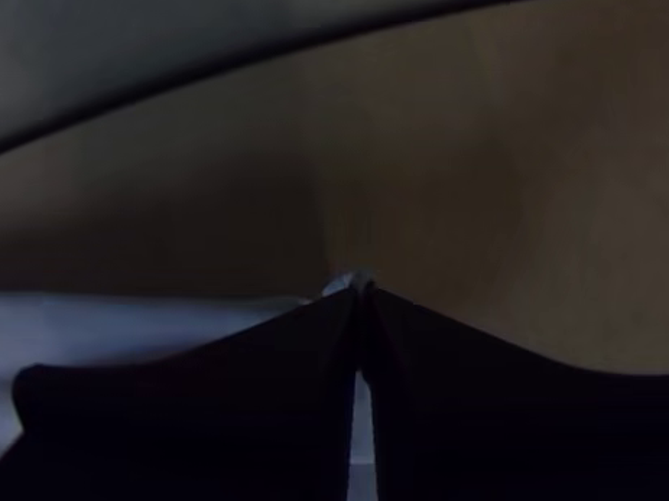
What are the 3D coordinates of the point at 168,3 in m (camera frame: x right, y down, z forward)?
(-0.057, -0.081, 0.145)

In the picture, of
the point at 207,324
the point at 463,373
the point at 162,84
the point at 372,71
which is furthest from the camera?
the point at 162,84

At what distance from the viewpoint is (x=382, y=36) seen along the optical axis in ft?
0.534

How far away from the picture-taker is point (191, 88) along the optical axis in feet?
0.563

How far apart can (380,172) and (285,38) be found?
0.068 metres

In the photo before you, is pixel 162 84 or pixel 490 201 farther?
pixel 162 84

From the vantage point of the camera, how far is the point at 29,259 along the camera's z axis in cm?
17.5

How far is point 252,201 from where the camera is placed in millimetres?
163

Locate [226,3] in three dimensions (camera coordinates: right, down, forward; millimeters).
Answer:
(-38, -83, 152)

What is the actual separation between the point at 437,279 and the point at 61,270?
13.8 cm

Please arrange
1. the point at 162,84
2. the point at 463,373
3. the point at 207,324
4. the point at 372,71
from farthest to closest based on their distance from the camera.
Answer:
the point at 162,84, the point at 372,71, the point at 207,324, the point at 463,373

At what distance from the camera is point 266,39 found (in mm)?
177

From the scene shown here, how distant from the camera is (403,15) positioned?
173mm

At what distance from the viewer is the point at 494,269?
0.488ft

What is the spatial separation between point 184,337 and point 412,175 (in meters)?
0.087

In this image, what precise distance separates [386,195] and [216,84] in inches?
2.95

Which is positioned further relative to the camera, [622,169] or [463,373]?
[622,169]

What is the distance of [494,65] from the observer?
0.509 ft

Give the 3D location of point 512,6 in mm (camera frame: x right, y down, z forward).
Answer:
(65, -88, 157)

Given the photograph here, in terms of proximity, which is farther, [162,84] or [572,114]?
[162,84]

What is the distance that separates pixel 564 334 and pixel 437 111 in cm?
8.4

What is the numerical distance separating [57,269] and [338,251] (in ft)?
0.363

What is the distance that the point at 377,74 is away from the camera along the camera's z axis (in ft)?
0.529
